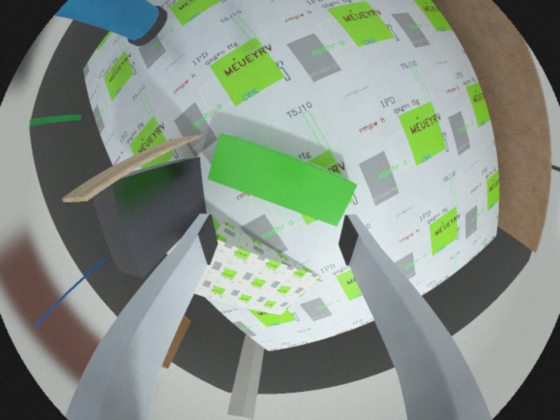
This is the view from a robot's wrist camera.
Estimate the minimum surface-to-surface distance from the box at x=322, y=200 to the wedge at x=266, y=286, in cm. 6.9
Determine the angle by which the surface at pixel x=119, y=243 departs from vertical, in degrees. 90
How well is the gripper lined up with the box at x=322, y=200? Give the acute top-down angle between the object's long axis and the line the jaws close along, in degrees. 20
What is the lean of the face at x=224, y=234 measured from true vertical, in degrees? 0
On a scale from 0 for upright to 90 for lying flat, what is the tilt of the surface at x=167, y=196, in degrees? 0
